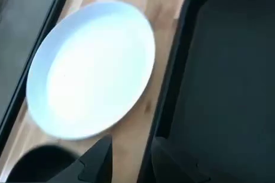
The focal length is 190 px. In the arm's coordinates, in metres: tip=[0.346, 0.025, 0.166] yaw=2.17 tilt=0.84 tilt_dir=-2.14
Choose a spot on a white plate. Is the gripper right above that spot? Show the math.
White plate: at (92, 68)
Going straight down, the gripper lands at: (177, 173)
Offset right in the image: about -0.147 m
Offset up in the image: about 0.219 m
Image right, in the arm's axes = (cos(yaw), sin(yaw)) = (cos(2.17), sin(2.17)) = (-0.564, 0.826)
Image up, in the arm's axes = (-sin(yaw), cos(yaw)) = (-0.826, -0.564)
Move = offset right * image right + offset up * image up = -0.147 * (-0.564, 0.826) + 0.219 * (-0.826, -0.564) = (-0.098, -0.245) m
Goal = tip + move = (0.346, 0.025) + (-0.098, -0.245) = (0.248, -0.220) m
Distance to move = sqrt((-0.098)^2 + (-0.245)^2) = 0.264 m
Lined up (within 0.02 m)? 0.264 >= 0.02, so no
